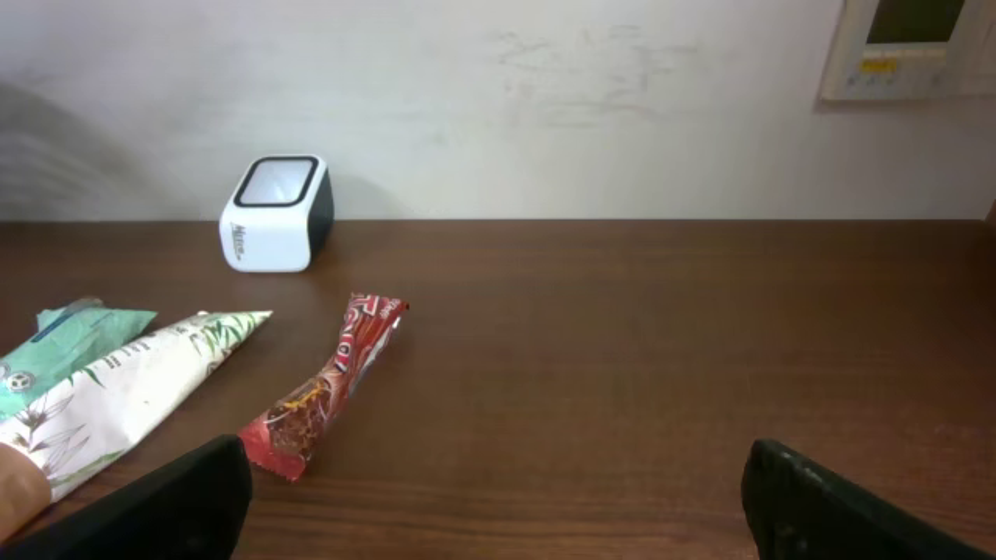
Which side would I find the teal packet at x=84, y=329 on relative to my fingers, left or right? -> left
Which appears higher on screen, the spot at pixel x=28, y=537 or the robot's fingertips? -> the robot's fingertips
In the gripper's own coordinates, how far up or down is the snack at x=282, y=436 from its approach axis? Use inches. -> 5.6 in down
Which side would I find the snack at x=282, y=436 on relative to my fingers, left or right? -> left
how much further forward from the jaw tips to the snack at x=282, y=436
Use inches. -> 6.5 in
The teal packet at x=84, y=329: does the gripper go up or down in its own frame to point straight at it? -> down
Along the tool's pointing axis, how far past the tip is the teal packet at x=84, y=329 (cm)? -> 25.4 cm
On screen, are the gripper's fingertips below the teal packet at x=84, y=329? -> yes
